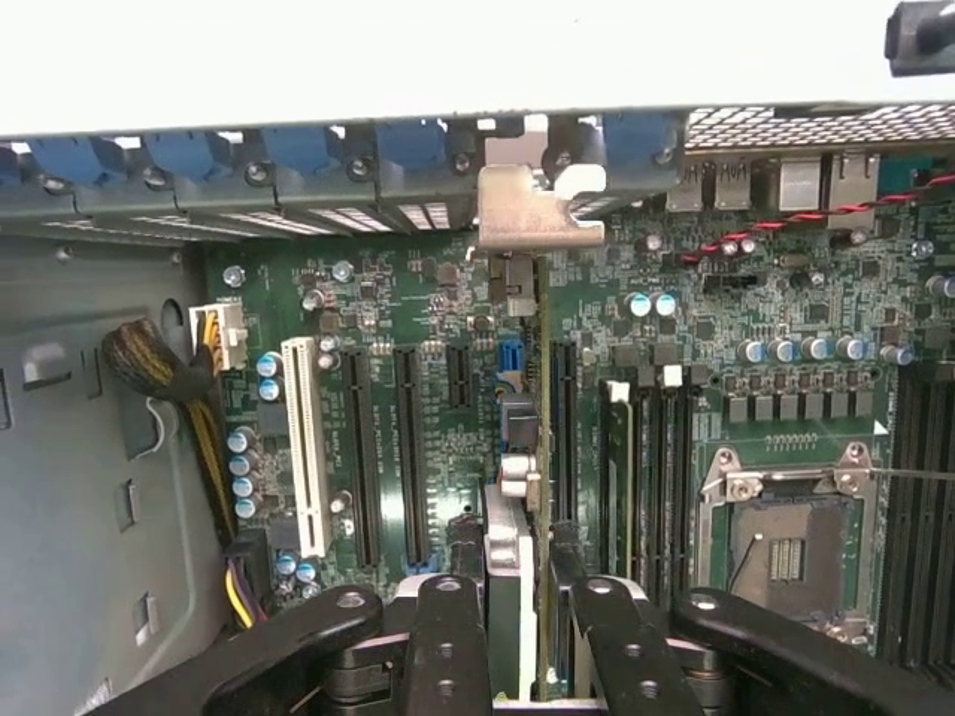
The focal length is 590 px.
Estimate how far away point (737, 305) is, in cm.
23.2
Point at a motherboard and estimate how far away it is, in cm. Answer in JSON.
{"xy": [705, 388], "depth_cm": 23.7}
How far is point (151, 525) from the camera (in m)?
0.191
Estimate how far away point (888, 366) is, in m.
0.238
